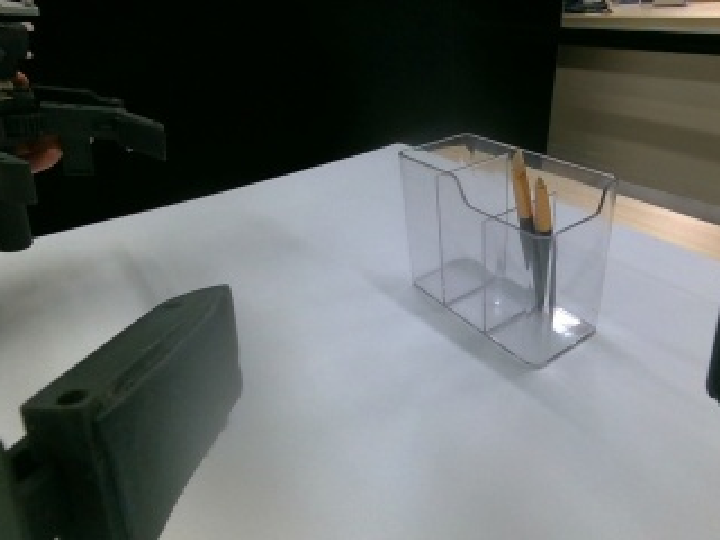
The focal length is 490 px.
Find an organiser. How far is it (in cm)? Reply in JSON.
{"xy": [511, 268], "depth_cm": 26.0}
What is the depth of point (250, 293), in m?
0.368
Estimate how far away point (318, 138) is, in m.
1.009
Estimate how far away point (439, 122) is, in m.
1.177
